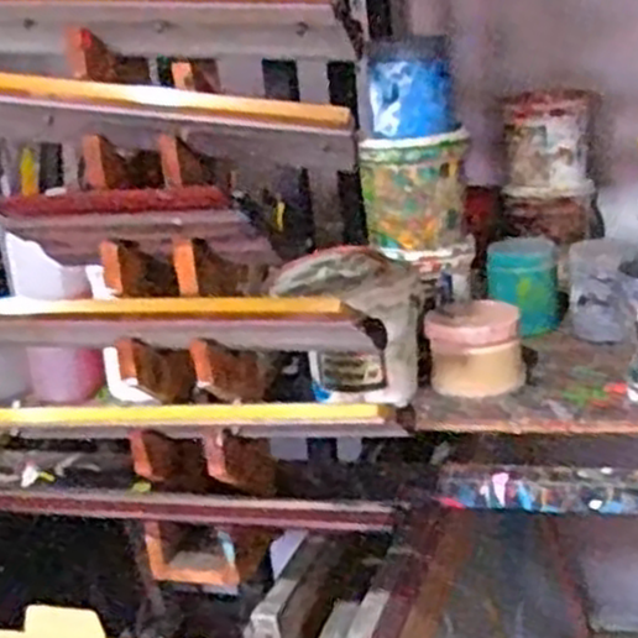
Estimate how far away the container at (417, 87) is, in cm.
99.8
